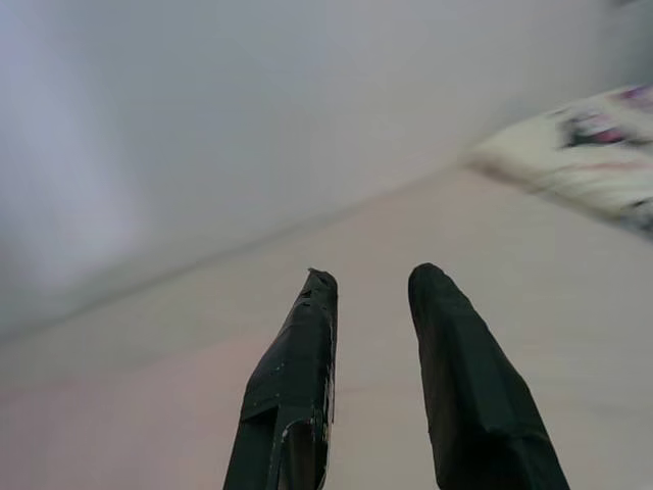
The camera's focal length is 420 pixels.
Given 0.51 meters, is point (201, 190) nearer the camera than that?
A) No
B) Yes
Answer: A) No
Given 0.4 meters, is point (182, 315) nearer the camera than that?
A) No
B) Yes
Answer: A) No
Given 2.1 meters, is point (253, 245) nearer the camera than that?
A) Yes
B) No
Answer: A) Yes
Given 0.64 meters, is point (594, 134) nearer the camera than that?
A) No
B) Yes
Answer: A) No
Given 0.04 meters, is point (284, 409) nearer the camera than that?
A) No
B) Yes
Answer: A) No
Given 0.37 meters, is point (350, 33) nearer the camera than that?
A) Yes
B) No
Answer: B) No
